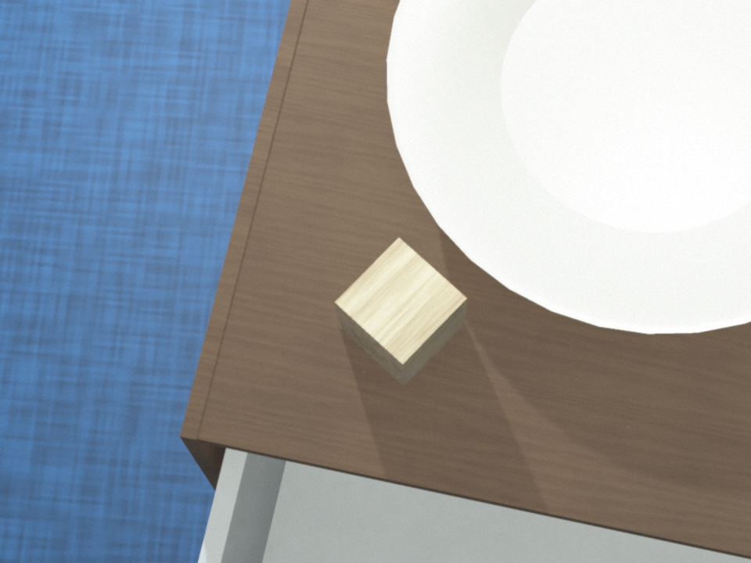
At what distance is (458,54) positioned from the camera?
2.082 ft

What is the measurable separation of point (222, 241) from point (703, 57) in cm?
39.8

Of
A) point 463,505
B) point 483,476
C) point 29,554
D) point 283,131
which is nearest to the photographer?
point 483,476

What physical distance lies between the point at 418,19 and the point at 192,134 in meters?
0.381

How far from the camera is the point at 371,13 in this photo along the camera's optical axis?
2.139 feet

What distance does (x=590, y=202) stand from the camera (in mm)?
624

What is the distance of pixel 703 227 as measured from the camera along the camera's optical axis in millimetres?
619

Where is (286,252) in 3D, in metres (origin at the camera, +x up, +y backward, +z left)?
(0.010, -0.626, 0.032)

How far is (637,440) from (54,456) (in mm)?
431

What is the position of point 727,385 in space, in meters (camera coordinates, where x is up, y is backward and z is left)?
(-0.036, -0.607, -0.122)

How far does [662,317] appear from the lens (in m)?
0.597

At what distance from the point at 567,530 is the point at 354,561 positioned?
0.302 ft

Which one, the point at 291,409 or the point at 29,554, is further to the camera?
the point at 29,554

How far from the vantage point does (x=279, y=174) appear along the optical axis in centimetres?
63.5

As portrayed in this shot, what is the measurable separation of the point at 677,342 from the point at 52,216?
0.471 metres

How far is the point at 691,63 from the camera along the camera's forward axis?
0.638 m

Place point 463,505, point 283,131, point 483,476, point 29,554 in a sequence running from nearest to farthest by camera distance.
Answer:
1. point 483,476
2. point 283,131
3. point 463,505
4. point 29,554

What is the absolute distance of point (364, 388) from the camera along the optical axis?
2.003 feet

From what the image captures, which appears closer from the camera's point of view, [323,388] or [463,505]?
[323,388]

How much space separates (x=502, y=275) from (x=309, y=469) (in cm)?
19.6

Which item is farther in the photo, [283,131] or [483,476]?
[283,131]

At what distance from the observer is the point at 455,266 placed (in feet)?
2.043

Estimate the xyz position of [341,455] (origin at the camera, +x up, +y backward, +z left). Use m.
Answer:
(-0.060, -0.604, 0.012)
